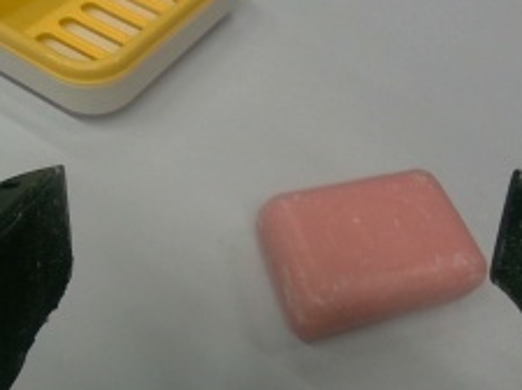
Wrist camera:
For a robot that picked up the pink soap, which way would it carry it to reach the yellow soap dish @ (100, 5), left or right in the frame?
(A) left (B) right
(A) left

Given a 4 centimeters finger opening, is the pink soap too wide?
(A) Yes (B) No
(A) Yes

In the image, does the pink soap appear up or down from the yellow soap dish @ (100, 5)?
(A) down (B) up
(A) down

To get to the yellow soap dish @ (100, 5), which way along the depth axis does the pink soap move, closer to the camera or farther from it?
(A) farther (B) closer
(A) farther

